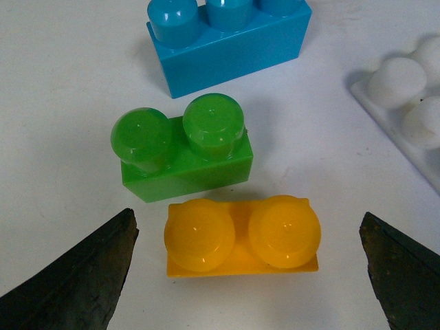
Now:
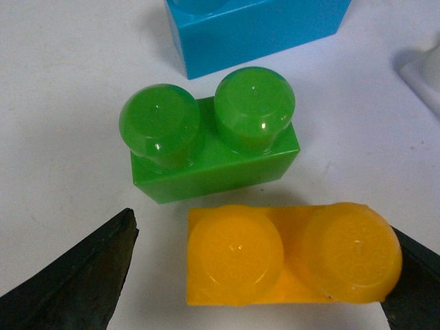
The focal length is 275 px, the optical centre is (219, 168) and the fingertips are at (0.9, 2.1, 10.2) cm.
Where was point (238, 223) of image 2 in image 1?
[200, 211]
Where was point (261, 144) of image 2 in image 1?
[221, 152]
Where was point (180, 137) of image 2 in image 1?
[157, 148]
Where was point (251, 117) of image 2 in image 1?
[209, 132]
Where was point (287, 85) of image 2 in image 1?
[238, 107]
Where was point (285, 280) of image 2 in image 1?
[240, 255]
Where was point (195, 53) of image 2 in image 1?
[176, 78]
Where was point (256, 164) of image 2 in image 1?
[220, 168]
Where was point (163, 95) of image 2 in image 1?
[143, 117]
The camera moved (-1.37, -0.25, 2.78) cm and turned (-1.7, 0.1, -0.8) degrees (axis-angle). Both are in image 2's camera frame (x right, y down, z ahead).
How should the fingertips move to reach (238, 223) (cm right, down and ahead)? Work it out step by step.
In image 1: (200, 211)
Lens distortion: small
With the camera's turn undone = (200, 211) rotated by (1.7, -0.1, 0.8) degrees = (199, 202)
Disparity in x = 199 - 238 = -39 px
Pixels from centre = 199 - 219 = -20 px
Depth = (focal length * move right - pixels from centre * move ahead) / disparity = (275 * (-1.37) - (-20) * 2.78) / (-39) = (-376.75 - (-55.6)) / (-39) = -321.15 / (-39) = 8.2 cm
Right of the camera = (x - centre x) * depth / focal length = (238 - 219) * 8.2 / 275 = 0.6 cm
Down from the camera = (y - centre y) * depth / focal length = (223 - 168) * 8.2 / 275 = 1.6 cm
From the fingertips = (right, down, depth) - fingertips = (0.6, 1.6, 8.2) - (0.9, 2.1, 10.2) = (-0.3, -0.5, -2.0) cm
Between the fingers? maybe
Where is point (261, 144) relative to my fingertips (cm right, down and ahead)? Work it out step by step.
In image 1: (221, 152)
Lens distortion: small
With the camera's turn undone = (221, 152) rotated by (1.7, -0.1, 0.8) degrees = (221, 144)
Disparity in x = 221 - 261 = -40 px
Pixels from centre = 221 - 219 = 2 px
Depth = (focal length * move right - pixels from centre * move ahead) / disparity = (275 * (-1.37) - 2 * 2.78) / (-40) = (-376.75 - 5.56) / (-40) = -382.31 / (-40) = 9.6 cm
Right of the camera = (x - centre x) * depth / focal length = (261 - 219) * 9.6 / 275 = 1.5 cm
Down from the camera = (y - centre y) * depth / focal length = (144 - 168) * 9.6 / 275 = -0.8 cm
From the fingertips = (right, down, depth) - fingertips = (1.5, -0.8, 9.6) - (0.9, 2.1, 10.2) = (0.6, -2.9, -0.6) cm
Between the fingers? no
